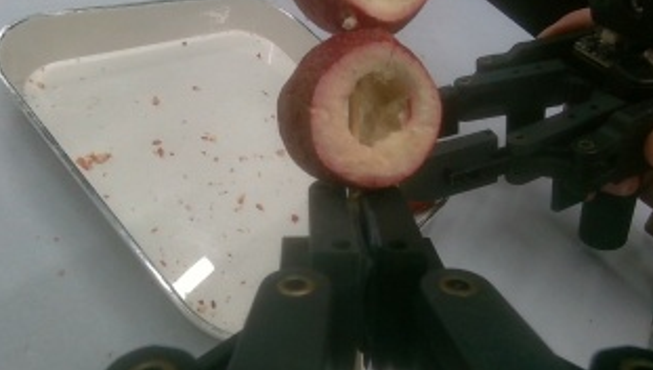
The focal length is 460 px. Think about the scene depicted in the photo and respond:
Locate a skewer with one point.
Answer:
(357,368)

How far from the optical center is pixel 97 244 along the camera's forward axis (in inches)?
5.45

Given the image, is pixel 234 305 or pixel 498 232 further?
pixel 498 232

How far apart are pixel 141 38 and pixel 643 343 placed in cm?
28.7

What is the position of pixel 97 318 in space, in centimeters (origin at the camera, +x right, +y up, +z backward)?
(-6.5, -3.8, -12.6)

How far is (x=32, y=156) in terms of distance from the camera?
14.7 centimetres

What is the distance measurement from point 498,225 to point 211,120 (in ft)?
0.513

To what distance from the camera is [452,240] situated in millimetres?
218

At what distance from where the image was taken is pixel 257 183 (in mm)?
179

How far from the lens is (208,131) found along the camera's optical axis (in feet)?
0.609

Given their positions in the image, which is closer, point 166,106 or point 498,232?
point 166,106

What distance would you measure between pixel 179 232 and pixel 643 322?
9.70 inches

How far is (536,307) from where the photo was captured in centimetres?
21.5

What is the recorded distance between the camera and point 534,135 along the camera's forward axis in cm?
17.6

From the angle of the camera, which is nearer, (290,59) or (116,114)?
(116,114)

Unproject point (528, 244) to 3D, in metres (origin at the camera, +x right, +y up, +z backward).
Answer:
(0.106, -0.032, -0.244)

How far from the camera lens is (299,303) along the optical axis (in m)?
0.065

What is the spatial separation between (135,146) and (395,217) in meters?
0.117
